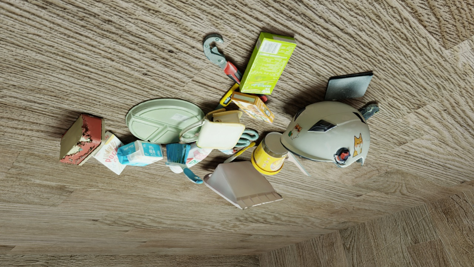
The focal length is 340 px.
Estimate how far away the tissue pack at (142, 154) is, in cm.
108.1
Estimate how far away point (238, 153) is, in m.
1.255
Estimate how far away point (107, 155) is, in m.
1.050
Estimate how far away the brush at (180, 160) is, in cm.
100.4
